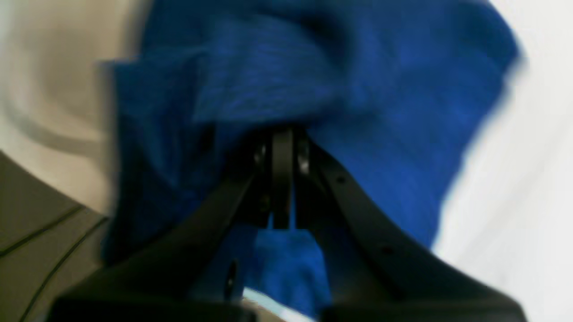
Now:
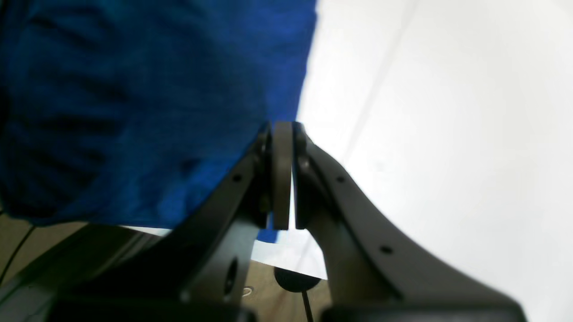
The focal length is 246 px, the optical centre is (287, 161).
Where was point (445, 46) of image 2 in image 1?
out of view
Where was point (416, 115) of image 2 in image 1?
[557, 224]
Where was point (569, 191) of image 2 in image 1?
out of view
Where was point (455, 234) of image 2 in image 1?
out of view
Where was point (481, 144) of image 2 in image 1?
out of view
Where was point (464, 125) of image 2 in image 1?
out of view
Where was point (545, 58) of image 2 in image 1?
out of view
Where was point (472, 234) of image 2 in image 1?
out of view
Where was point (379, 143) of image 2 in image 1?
[502, 247]
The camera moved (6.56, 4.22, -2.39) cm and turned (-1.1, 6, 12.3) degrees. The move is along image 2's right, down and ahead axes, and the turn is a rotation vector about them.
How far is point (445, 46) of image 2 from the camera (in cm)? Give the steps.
In image 1: out of view, so can't triangulate
Depth by eye ~ 20.8 cm
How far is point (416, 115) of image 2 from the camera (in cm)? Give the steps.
In image 1: (557, 224)
Lens distortion: too large to triangulate
Depth by eye ~ 21.8 cm
